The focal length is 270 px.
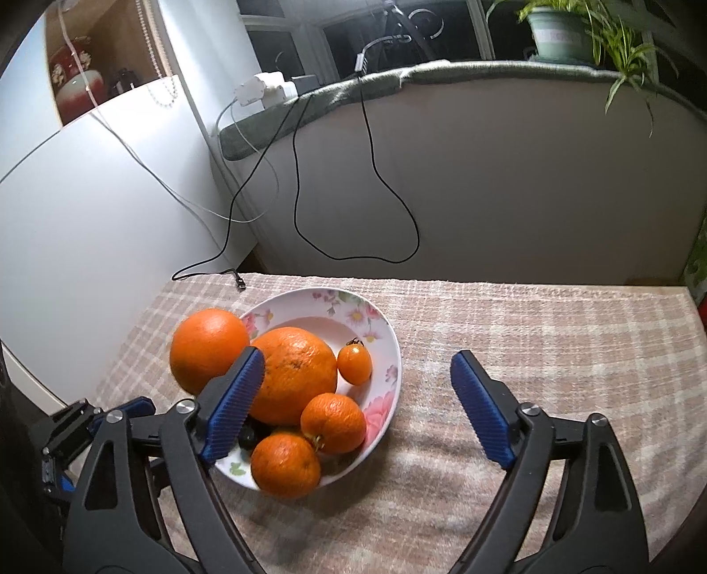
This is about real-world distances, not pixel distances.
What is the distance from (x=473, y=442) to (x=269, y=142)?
57.3 centimetres

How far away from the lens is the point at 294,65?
856mm

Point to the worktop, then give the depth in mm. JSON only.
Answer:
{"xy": [531, 335], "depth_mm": 188}

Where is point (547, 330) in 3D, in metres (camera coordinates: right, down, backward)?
(0.162, 0.037, -0.185)

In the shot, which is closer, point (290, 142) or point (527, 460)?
point (527, 460)

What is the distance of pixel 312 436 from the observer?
13.2 cm

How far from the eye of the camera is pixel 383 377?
0.580ft

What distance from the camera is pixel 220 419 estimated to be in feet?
0.237

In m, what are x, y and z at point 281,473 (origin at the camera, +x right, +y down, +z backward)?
(-0.035, 0.092, -0.109)

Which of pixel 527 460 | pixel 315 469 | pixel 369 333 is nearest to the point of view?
pixel 527 460

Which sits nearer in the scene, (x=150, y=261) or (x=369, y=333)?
(x=369, y=333)

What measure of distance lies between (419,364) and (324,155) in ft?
1.389

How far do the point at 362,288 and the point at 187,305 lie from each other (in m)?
0.279

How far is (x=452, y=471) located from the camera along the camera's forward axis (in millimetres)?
137

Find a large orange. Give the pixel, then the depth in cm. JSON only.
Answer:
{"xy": [293, 379], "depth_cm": 15.8}

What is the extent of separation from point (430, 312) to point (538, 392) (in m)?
0.119

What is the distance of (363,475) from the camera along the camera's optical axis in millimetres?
152

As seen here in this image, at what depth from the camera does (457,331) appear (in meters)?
0.216

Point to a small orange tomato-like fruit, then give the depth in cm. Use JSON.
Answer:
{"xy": [354, 362], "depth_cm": 18.2}

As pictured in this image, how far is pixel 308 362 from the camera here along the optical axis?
0.167m
